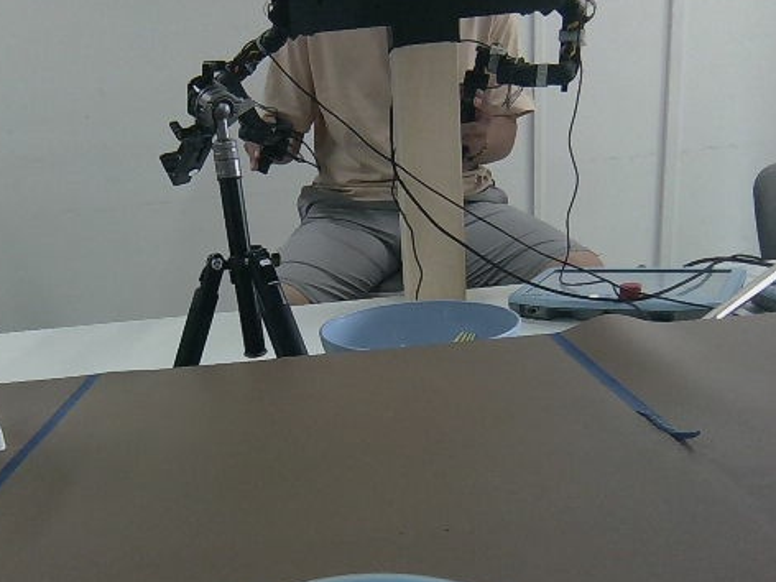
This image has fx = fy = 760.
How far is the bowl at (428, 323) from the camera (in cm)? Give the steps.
Actual size ≈ 19.7 cm
Opposite edges: (319, 332), (516, 314)
Apparent size = sqrt((516 - 319)^2 + (332 - 314)^2) = 198 px
Depth = focal length * actual size / apparent size = 760 * 19.7 / 198 = 75.6 cm
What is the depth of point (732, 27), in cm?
232.4
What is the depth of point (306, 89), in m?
1.61
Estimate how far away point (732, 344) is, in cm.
58.3
